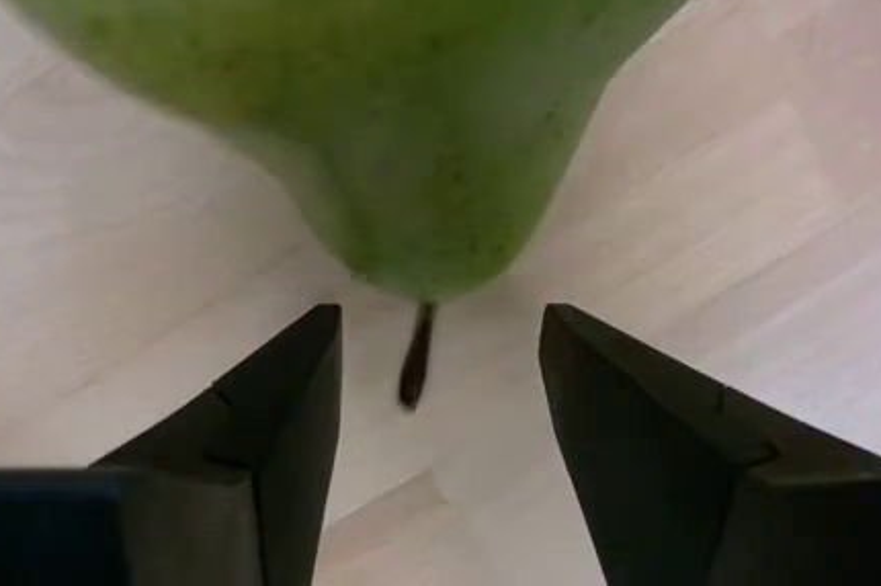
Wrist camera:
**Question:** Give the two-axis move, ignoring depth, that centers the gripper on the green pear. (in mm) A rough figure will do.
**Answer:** left by 9 mm and up by 54 mm

